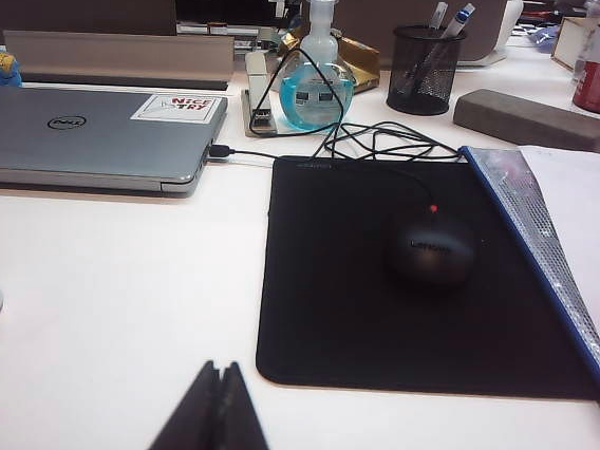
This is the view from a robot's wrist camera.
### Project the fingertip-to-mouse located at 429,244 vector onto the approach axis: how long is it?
About 204mm.

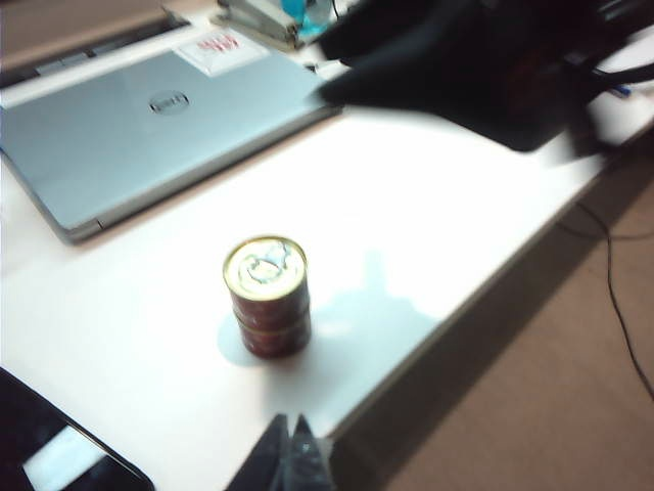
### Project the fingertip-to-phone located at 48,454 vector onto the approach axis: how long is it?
About 115mm.

